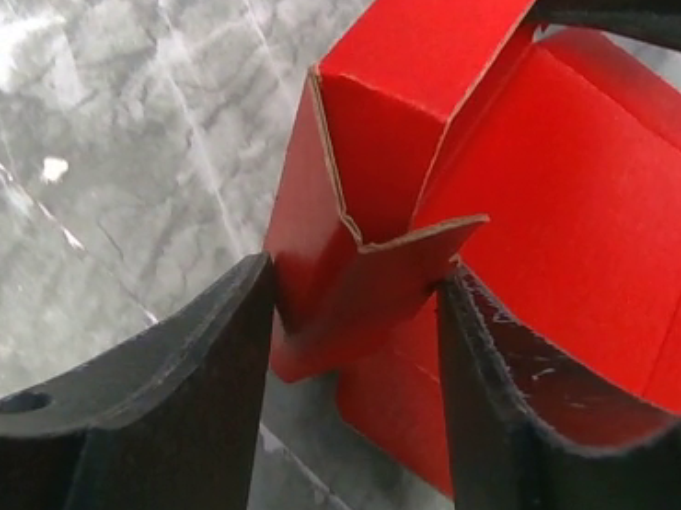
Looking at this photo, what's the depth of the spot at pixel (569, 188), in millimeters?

It's about 212 mm away.

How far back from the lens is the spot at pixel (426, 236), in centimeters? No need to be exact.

Depth: 11 cm.

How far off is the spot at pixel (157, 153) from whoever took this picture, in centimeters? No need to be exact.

It's about 19 cm away.

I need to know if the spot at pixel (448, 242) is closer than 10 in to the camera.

Yes.

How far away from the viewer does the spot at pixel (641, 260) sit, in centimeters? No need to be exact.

That's 21 cm.

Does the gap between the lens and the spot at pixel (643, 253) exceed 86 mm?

Yes.

